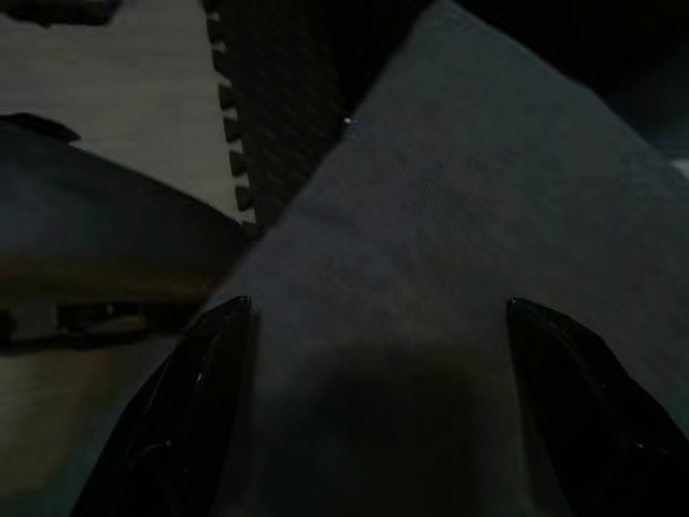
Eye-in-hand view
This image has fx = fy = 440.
The spot at pixel (512, 237) sits 126 millimeters from the camera.
Taking depth into account, the pillow @ (464, 236) and the spot at pixel (334, 410) are 59 millimeters apart.
The spot at pixel (469, 70) has a depth from the camera of 141 millimeters.
Going straight from the spot at pixel (452, 205) to the spot at pixel (528, 113) covers 45 millimeters.
The spot at pixel (334, 410) lies at roughly 109 millimeters from the camera.
